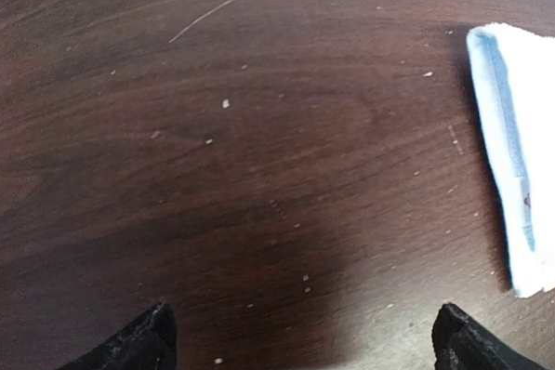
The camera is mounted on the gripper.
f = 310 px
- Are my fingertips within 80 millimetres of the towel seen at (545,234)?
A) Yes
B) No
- B
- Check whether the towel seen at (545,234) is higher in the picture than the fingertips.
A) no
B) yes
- B
